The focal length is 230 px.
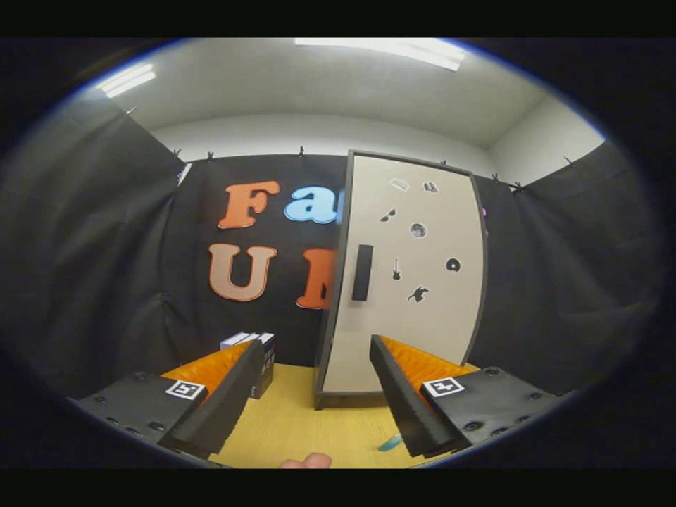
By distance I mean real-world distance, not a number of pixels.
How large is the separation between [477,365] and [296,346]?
0.93 m

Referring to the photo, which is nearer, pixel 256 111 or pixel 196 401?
pixel 196 401

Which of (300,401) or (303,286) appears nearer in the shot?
(300,401)

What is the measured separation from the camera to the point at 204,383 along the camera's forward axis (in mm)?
76

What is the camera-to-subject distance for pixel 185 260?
950 mm

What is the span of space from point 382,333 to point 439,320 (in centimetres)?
15.3

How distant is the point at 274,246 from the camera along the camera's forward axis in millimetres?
991

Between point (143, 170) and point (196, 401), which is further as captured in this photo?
point (143, 170)

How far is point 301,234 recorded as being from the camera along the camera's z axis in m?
1.01

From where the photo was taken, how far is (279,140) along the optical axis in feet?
6.47

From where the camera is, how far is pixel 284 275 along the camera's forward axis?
0.96 meters

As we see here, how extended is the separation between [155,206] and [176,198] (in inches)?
6.61

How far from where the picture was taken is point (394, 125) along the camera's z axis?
2162mm

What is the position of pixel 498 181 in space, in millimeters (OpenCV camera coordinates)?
(1061, -544, 1160)

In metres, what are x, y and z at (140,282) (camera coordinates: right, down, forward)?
(-0.887, 0.139, 0.752)

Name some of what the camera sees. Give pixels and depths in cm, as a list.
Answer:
- dark vertical handle [362, 272]: 47.6 cm
- tall cabinet [410, 274]: 52.2 cm

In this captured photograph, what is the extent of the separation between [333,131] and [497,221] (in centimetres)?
182.3

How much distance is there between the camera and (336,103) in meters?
1.96
